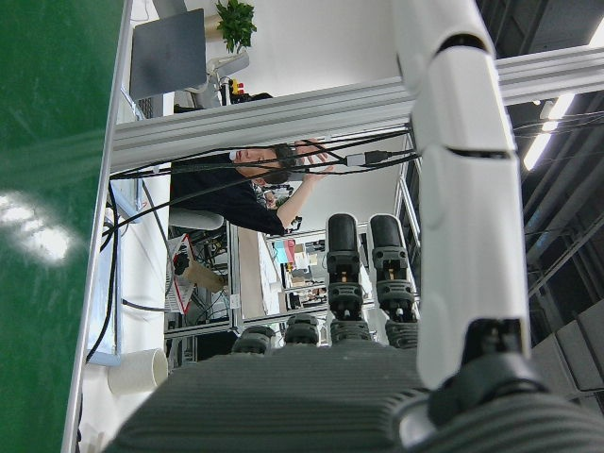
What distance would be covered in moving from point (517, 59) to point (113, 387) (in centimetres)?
88.9

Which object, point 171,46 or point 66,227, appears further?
point 171,46

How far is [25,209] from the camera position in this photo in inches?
10.56

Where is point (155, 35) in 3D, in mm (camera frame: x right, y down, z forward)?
(-443, -582, 1308)

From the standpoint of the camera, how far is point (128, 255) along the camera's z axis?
1.010 meters

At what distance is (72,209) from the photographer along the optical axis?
321 millimetres

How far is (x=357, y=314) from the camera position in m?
0.239

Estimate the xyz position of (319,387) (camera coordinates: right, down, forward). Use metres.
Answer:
(0.005, 0.048, 0.133)

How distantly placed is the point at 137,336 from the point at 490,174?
1006mm

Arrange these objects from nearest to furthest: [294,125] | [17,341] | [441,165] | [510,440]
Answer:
[510,440]
[441,165]
[17,341]
[294,125]

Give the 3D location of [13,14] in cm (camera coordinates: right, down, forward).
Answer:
(-19.3, -14.4, 28.9)

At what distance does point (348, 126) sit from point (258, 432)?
1.685ft

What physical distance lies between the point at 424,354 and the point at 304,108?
1.699ft

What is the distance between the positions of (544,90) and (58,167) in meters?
0.576

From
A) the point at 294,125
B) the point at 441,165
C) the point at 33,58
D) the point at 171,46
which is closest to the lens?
the point at 441,165

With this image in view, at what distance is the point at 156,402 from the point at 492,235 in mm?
96

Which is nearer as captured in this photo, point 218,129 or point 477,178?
point 477,178

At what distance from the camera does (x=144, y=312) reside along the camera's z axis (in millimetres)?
1058

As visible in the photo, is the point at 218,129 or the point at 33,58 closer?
the point at 33,58

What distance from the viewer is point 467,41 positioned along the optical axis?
0.454 feet

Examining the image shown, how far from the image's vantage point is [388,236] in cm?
25.5

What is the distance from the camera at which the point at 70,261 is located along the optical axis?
307 mm

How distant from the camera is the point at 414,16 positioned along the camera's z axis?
147 mm
